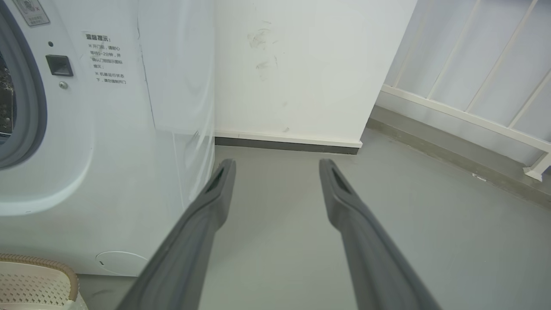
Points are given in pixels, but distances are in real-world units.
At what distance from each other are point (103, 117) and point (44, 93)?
82 millimetres

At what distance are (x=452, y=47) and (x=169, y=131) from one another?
1.566 meters

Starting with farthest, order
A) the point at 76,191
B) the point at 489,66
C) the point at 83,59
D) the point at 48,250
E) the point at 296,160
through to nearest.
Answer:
1. the point at 489,66
2. the point at 296,160
3. the point at 48,250
4. the point at 76,191
5. the point at 83,59

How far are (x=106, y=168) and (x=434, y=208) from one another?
106.7cm

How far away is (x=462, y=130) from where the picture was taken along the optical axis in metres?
1.340

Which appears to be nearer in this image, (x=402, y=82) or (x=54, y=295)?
(x=54, y=295)

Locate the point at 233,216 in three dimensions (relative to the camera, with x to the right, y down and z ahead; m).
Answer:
(-0.136, 0.197, 0.682)

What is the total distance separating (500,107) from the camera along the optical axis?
113.7 centimetres

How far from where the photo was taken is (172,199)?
355 millimetres

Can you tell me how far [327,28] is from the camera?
0.769 metres

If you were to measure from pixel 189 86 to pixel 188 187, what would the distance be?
208mm

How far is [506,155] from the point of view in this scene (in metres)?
1.231

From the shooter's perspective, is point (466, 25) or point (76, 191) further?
point (466, 25)

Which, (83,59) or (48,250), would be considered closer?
(83,59)

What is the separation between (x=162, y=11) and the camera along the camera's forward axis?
24.9 centimetres

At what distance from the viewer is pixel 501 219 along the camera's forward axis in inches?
33.65

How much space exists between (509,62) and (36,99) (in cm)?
176.7

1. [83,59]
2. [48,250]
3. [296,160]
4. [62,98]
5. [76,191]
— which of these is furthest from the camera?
[296,160]

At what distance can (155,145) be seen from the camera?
0.901 ft

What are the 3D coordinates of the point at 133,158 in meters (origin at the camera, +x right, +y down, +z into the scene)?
(-0.190, 0.004, 0.280)

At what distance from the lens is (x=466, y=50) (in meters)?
1.145

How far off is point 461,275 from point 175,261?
88.7 centimetres

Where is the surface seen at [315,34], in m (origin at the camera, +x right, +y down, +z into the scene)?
(0.146, -0.444, 0.777)
